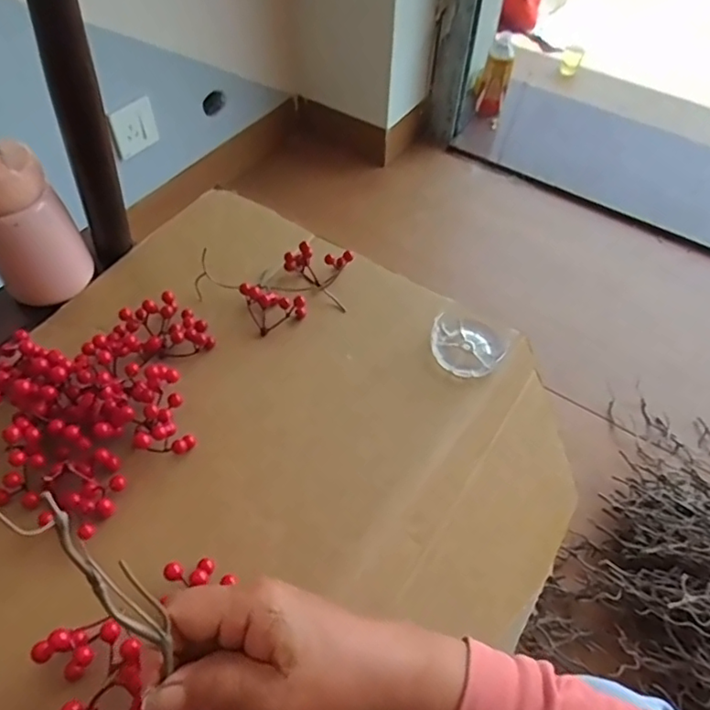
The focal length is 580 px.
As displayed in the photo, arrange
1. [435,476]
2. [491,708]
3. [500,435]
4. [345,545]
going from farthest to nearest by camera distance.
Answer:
1. [500,435]
2. [435,476]
3. [345,545]
4. [491,708]

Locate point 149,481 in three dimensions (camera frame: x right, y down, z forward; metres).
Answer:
(-0.147, 0.091, 0.414)

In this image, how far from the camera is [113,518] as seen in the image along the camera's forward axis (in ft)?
1.295

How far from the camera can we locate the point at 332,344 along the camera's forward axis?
0.498 m

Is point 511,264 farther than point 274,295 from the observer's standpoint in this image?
Yes

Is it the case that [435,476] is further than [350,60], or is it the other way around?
[350,60]

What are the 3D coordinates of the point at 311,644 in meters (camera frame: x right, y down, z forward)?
(-0.019, 0.128, 0.255)

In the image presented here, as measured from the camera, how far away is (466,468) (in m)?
0.469

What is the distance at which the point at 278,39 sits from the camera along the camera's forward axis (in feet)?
4.157

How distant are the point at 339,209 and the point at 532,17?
1016 millimetres

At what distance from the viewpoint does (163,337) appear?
1.559 ft

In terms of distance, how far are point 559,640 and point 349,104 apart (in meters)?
1.073

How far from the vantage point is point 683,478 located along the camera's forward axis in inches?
32.62

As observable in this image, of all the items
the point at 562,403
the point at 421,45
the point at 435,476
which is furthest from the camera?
the point at 421,45

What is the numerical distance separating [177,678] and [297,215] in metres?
1.116

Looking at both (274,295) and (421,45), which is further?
(421,45)

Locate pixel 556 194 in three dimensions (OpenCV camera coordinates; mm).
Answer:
(440, -351, 1265)

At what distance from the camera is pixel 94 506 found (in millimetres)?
386

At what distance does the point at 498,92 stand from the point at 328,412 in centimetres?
119.8

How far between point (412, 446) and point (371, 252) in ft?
2.515

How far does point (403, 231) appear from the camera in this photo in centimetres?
113.3

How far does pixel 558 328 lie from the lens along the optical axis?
102.9cm

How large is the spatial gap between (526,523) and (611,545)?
35.4cm
